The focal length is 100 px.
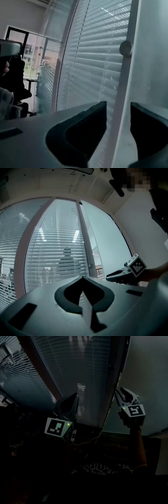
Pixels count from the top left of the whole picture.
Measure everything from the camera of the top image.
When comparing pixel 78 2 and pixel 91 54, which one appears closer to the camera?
pixel 91 54

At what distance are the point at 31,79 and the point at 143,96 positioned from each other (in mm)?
1972

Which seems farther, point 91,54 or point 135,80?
point 91,54

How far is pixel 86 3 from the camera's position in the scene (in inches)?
15.82

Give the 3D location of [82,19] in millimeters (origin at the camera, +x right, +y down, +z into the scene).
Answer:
(-25, -300, 421)

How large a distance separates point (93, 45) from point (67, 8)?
55.1cm

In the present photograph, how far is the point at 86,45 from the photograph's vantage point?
0.374 metres

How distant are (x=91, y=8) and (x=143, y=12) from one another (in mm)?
284

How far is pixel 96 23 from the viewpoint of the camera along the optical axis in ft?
1.042

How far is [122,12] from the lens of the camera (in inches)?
8.31

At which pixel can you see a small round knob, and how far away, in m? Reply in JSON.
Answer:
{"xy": [125, 48], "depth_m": 0.182}

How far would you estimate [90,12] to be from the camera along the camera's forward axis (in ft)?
1.195

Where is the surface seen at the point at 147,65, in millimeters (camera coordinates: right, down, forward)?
(124, -33, 171)

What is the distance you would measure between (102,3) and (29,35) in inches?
180.07

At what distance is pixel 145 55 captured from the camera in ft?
0.559

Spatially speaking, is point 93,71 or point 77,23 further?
point 77,23

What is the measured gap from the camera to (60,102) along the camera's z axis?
565 millimetres

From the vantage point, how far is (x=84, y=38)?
39.1cm
